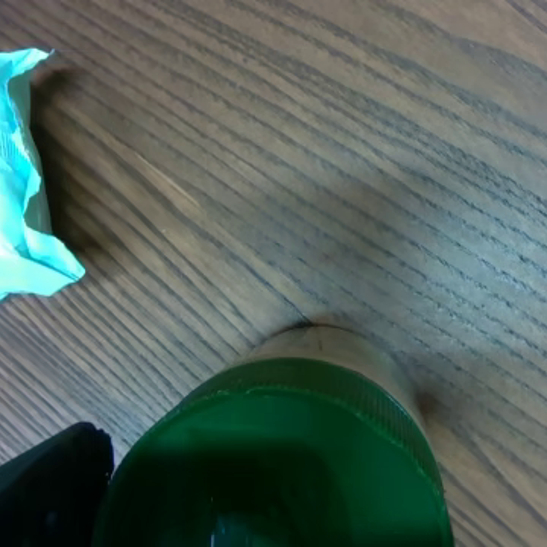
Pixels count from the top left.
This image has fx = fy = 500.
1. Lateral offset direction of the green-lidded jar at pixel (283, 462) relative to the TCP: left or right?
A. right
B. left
B
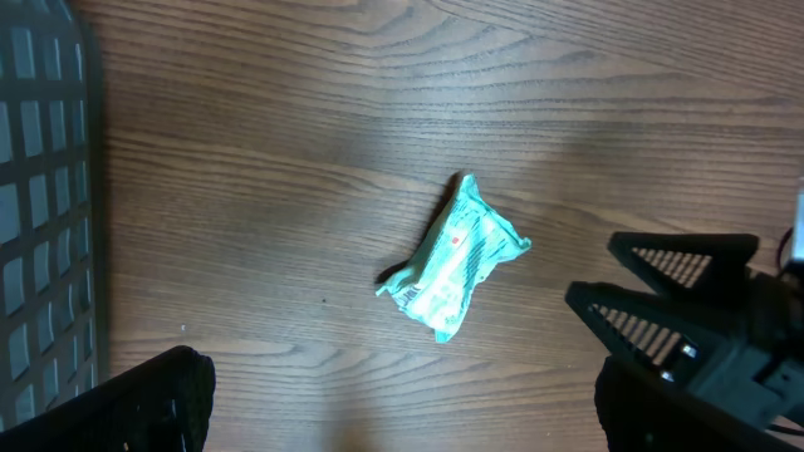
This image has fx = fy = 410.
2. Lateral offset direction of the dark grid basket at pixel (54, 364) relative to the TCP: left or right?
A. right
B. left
B
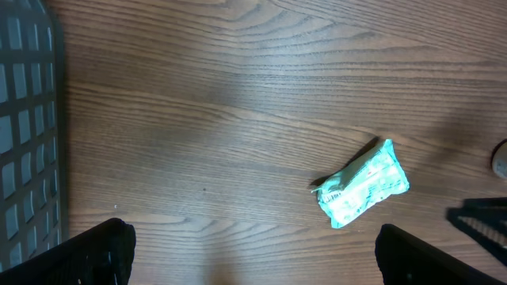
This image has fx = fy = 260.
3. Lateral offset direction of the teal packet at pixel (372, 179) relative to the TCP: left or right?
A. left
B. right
B
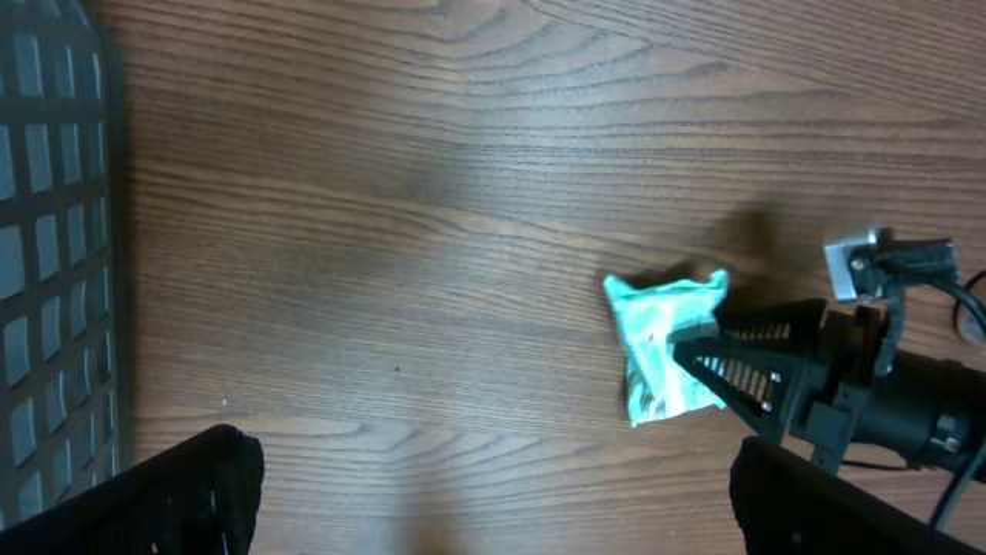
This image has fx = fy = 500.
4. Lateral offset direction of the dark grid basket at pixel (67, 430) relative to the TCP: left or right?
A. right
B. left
B
